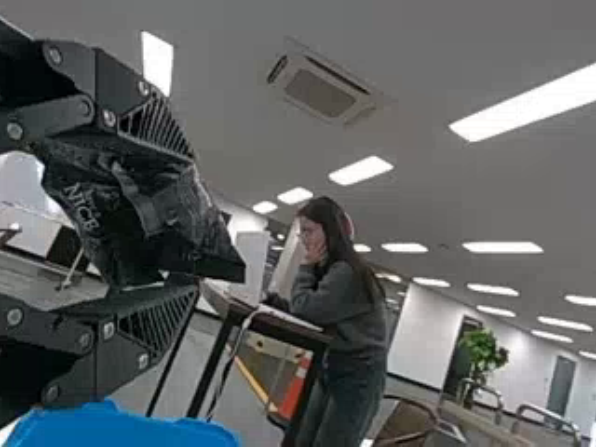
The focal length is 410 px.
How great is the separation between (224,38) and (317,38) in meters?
0.82

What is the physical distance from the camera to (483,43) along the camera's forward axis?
220.8 cm

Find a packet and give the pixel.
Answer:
[116,213]

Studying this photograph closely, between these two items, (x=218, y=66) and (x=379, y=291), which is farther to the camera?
(x=218, y=66)

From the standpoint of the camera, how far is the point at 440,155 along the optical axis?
141.99 inches

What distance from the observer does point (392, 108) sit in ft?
10.55

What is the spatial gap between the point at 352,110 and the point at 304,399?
269.4cm

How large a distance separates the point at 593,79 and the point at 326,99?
1.96 m

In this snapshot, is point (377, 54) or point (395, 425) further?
point (377, 54)

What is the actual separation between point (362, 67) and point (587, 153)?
1746 millimetres

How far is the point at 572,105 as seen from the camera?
7.479ft

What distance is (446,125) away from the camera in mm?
3127

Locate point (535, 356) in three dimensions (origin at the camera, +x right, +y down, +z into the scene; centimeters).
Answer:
(455.2, 255.6, 740.8)

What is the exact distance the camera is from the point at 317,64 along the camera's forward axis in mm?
3049

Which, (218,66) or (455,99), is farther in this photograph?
(218,66)

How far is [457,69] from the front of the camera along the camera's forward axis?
2488mm

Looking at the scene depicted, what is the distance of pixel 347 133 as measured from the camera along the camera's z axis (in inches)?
153.39

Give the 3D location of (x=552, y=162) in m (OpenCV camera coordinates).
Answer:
(2.005, -0.479, 3.034)
